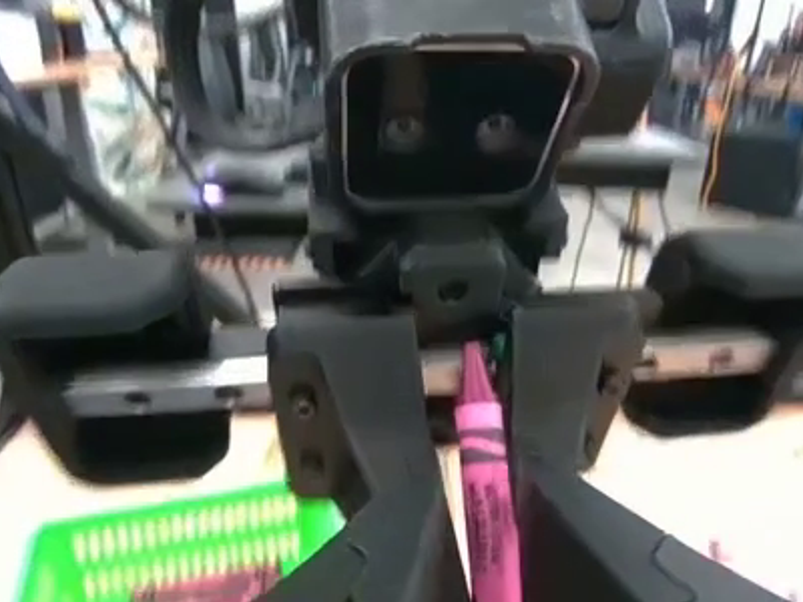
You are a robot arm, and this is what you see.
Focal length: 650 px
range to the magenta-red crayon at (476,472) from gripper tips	0.003 m
